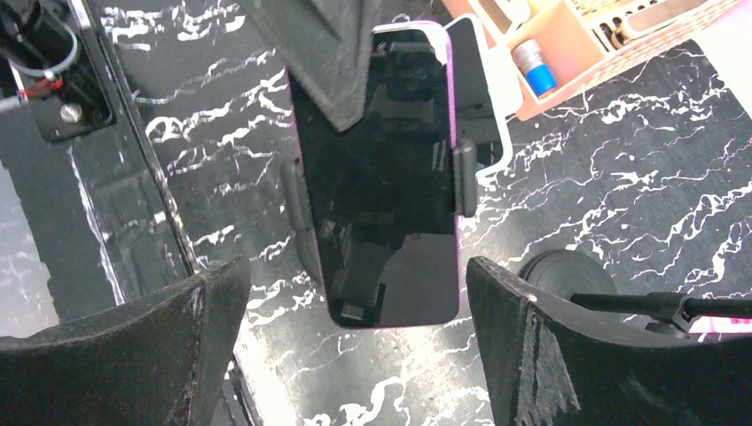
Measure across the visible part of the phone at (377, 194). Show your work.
Actual span ≈ 13.0 cm
Endpoints: (370, 59), (385, 327)
Span in the image = √((385 − 370)² + (327 − 59)²) = 268 px
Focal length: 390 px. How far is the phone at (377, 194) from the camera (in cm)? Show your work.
Depth = focal length × actual span / span in the image = 390 × 13.0 / 268 = 18.9 cm
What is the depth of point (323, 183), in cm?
17.8
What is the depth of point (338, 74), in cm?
15.5
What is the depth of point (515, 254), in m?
0.42
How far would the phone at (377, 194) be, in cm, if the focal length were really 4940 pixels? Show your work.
Depth = focal length × actual span / span in the image = 4940 × 13.0 / 268 = 239.6 cm
